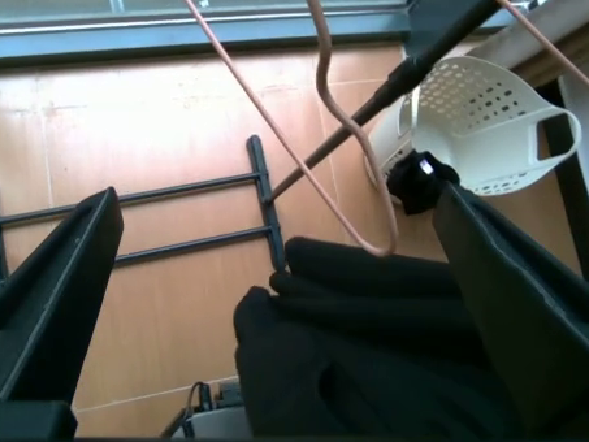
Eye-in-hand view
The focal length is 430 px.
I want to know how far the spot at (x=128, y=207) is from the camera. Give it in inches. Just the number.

44

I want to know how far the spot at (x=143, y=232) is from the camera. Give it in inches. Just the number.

44

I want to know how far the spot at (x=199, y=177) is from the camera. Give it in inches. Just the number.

47

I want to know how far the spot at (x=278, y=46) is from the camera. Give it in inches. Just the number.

52

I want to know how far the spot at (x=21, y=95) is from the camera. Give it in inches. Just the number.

42

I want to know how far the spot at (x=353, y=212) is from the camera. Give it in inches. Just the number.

52

